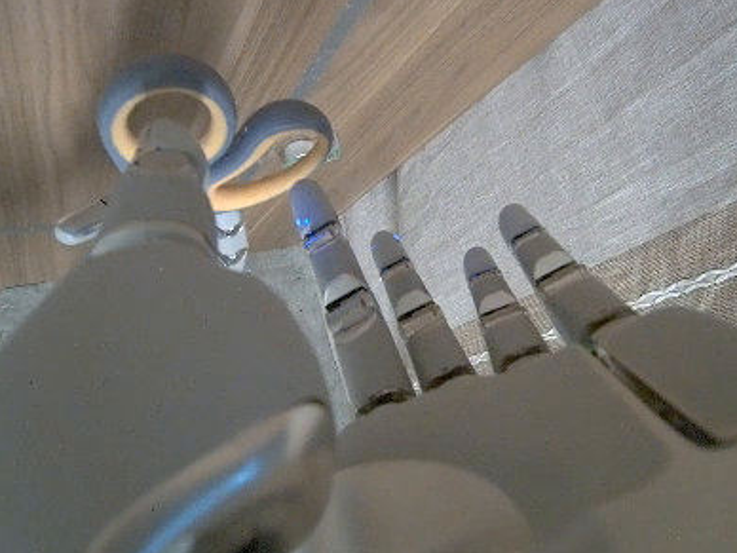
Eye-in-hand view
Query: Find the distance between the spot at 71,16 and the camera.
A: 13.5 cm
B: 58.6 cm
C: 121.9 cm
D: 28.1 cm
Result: D: 28.1 cm
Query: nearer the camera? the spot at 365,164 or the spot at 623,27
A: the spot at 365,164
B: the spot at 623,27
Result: B: the spot at 623,27
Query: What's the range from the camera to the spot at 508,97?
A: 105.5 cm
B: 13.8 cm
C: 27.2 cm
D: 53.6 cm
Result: D: 53.6 cm
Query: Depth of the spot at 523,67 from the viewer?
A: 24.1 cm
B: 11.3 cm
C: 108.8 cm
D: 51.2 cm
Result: D: 51.2 cm
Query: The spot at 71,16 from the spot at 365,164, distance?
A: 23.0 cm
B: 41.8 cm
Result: B: 41.8 cm
